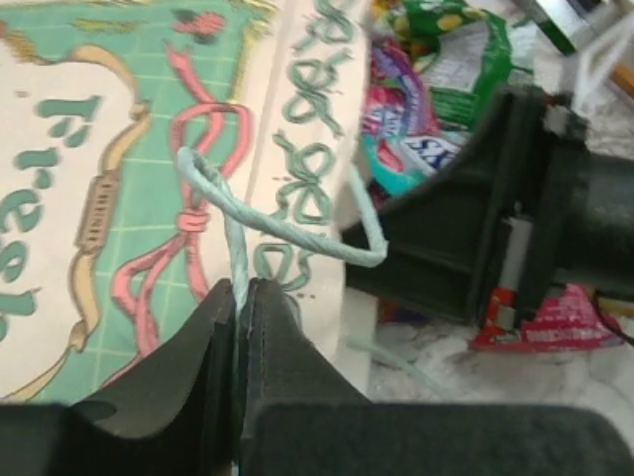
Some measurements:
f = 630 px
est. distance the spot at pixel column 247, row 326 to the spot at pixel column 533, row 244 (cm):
16.2
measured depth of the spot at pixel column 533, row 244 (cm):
24.3
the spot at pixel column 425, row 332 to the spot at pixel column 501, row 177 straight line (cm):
18.1
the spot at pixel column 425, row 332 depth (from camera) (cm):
41.0
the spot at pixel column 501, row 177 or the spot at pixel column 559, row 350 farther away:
spot at pixel column 559, row 350
